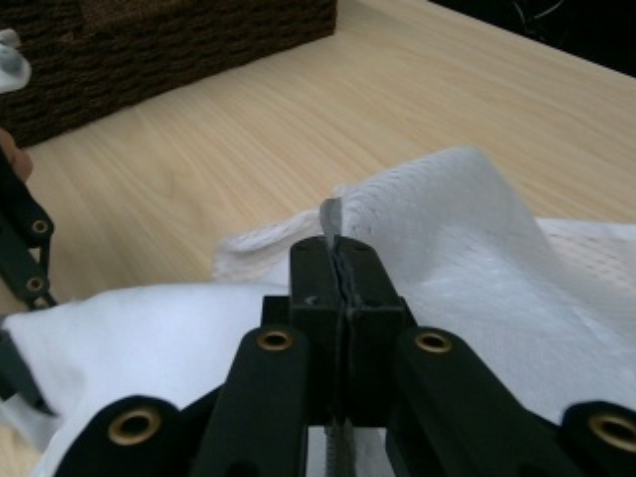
Q: how much deeper in the frame is the point at (169, 66) than the point at (60, 243)
No need to be exact.
A: 9cm
Q: Can you tell how far the point at (106, 364) is from the camera? No need to be exact.
A: 14cm
Q: Estimate the distance that separates the point at (169, 66) and the point at (221, 102). No need to be exact.
A: 5cm
Q: Is the point at (529, 154) farther from the camera than the point at (476, 378)? (yes/no)
A: yes
Q: i need the depth for the point at (50, 193)
No need to be exact.
A: 29cm
Q: In this picture, how far from the camera is the point at (221, 102)? No need to be exact.
A: 35cm
